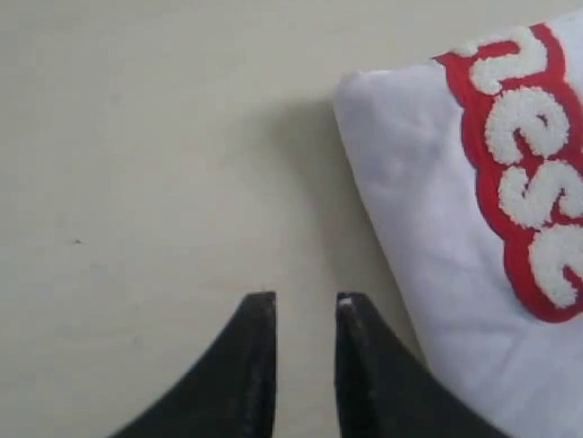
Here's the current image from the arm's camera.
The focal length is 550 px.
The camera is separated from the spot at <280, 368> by 290 mm.
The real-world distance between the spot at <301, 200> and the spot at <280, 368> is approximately 89 mm.
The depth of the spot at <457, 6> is 339 mm.
